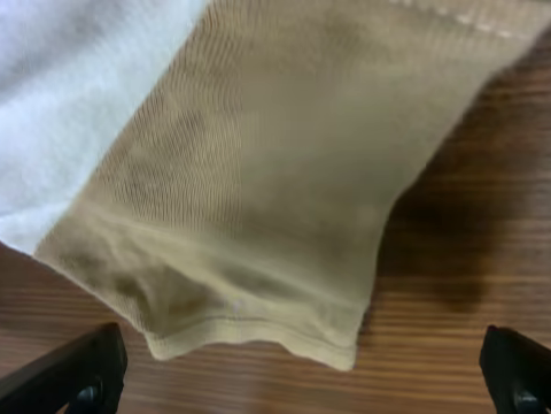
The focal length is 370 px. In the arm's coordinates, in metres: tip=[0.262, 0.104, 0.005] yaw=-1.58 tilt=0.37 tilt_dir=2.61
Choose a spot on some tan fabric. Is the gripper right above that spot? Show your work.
Tan fabric: at (217, 234)
Where the gripper would land: (324, 282)
Offset right in the image ≈ -0.030 m
Offset up in the image ≈ 0.015 m
Image right, in the arm's axes = (cos(yaw), sin(yaw)) = (cos(-1.58), sin(-1.58)) = (-0.009, -1.000)
Image up, in the arm's axes = (-sin(yaw), cos(yaw)) = (1.000, -0.009)
Move = offset right * image right + offset up * image up = -0.030 * (-0.009, -1.000) + 0.015 * (1.000, -0.009) = (0.015, 0.030) m
Target = tip + move = (0.262, 0.104) + (0.015, 0.030) = (0.277, 0.134) m
Length of the move = sqrt(0.015^2 + 0.030^2) = 0.034 m
Lined up (within 0.02 m)? 0.034 >= 0.02, so no
